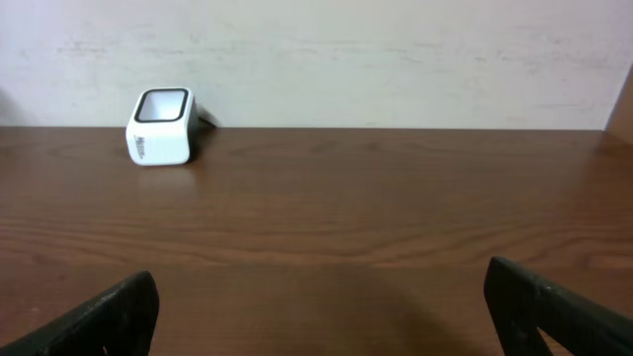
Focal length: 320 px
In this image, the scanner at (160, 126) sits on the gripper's left.
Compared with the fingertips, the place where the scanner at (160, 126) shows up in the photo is higher.
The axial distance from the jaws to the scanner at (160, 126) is 37.8 cm.
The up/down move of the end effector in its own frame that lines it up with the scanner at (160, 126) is 5.4 cm down.
